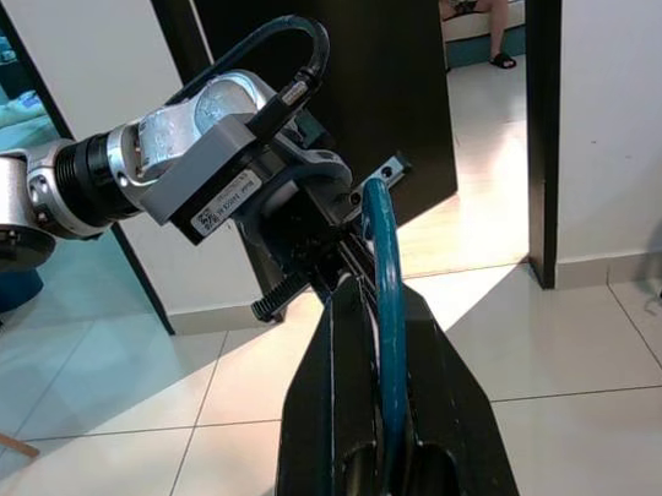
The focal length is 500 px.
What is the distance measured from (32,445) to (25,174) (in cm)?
124.6

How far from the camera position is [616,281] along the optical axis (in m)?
1.202

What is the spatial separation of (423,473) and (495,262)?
1.338 metres

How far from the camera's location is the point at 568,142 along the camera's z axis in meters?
1.049

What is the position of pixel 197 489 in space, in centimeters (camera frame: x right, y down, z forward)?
(-28.2, 50.9, 106.4)

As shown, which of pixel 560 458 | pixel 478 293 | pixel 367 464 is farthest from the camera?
pixel 478 293

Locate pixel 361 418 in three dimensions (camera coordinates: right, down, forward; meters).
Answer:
(0.004, 0.023, 0.069)

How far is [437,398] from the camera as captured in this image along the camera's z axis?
0.073m

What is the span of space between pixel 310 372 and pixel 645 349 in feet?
3.972

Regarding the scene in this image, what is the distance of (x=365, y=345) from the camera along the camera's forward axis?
0.079 meters

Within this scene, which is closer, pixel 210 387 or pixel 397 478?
pixel 397 478

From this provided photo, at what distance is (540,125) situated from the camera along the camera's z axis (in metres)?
1.072

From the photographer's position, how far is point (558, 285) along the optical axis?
4.010 ft

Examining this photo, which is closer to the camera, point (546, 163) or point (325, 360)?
point (325, 360)

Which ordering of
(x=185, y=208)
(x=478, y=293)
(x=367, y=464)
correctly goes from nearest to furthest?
(x=367, y=464)
(x=185, y=208)
(x=478, y=293)

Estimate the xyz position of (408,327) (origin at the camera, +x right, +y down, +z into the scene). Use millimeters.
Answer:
(13, 13, 84)

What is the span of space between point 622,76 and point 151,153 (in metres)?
1.017

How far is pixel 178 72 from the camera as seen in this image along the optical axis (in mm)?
1037

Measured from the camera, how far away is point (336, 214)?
0.253 metres

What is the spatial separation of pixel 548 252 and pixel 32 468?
1340mm

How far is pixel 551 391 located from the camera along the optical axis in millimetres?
1037

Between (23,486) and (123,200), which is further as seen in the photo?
(23,486)

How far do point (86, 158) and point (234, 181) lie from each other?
0.434 feet
